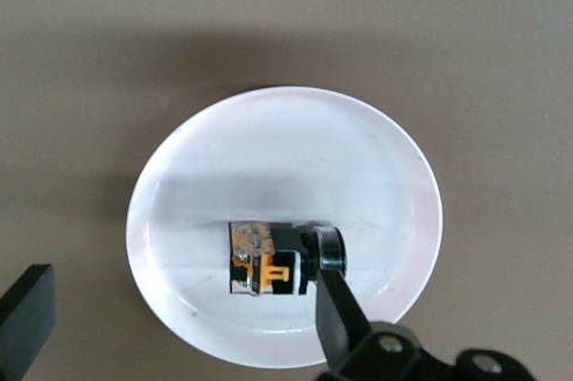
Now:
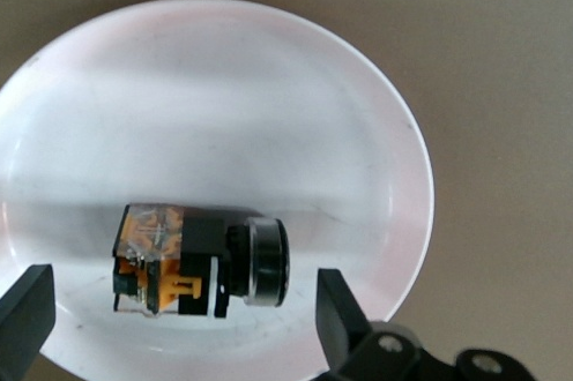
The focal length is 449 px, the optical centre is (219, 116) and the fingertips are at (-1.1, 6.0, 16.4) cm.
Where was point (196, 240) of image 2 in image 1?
[282, 243]
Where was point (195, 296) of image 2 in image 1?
[285, 280]
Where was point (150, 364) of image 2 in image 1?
[246, 339]
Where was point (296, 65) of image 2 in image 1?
[340, 122]
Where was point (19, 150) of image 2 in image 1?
[157, 189]
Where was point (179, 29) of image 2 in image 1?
[261, 105]
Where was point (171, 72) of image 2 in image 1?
[257, 132]
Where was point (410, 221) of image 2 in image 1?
[427, 225]
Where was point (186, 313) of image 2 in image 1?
[278, 293]
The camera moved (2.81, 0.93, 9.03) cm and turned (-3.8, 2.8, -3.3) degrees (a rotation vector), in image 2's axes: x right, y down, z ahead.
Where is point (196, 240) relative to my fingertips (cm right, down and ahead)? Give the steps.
Same point in image 1: (282, 243)
Lens distortion: small
Without the rotation = (282, 243) rotated by (3.8, -2.8, 3.3) degrees = (253, 214)
Shift in x = 253 − 196 = 57 px
Pixels from centre = 253 − 219 = 34 px
Depth = (focal length × move right − pixels from centre × move ahead) ÷ shift = (449 × 2.81 − 34 × 9.03) ÷ 57 = (1261.69 − 307.02) ÷ 57 = 954.67 ÷ 57 = 16.7 cm
Right of the camera = (x − centre x) × depth ÷ focal length = (196 − 219) × 16.7 ÷ 449 = -0.9 cm
Down from the camera = (y − centre y) × depth ÷ focal length = (240 − 116) × 16.7 ÷ 449 = 4.6 cm
From the fingertips = (right, down, depth) − fingertips = (-0.9, 4.6, 16.7) − (-1.1, 6.0, 16.4) = (0.2, -1.4, 0.3) cm
Between the fingers? maybe
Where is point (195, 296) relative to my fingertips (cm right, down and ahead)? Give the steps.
Same point in image 1: (285, 280)
Lens distortion: small
Without the rotation = (285, 280) rotated by (3.8, -2.8, 3.3) degrees = (253, 249)
Shift in x = 253 − 195 = 58 px
Pixels from centre = 253 − 219 = 34 px
Depth = (focal length × move right − pixels from centre × move ahead) ÷ shift = (449 × 2.81 − 34 × 9.03) ÷ 58 = (1261.69 − 307.02) ÷ 58 = 954.67 ÷ 58 = 16.5 cm
Right of the camera = (x − centre x) × depth ÷ focal length = (195 − 219) × 16.5 ÷ 449 = -0.9 cm
Down from the camera = (y − centre y) × depth ÷ focal length = (296 − 116) × 16.5 ÷ 449 = 6.6 cm
From the fingertips = (right, down, depth) − fingertips = (-0.9, 6.6, 16.5) − (-1.1, 6.0, 16.4) = (0.2, 0.6, 0.1) cm
Between the fingers? yes
